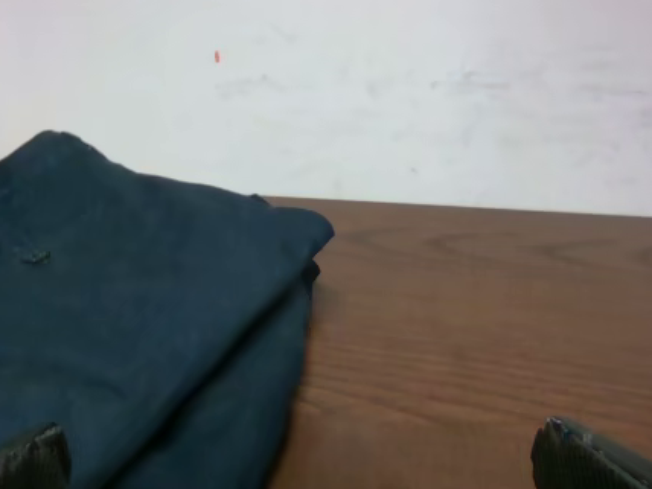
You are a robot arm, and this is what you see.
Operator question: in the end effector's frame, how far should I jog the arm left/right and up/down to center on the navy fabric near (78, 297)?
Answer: left: 4.7 inches and down: 2.2 inches
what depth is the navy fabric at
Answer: 10.4 inches
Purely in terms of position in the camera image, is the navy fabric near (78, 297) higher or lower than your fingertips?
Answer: higher
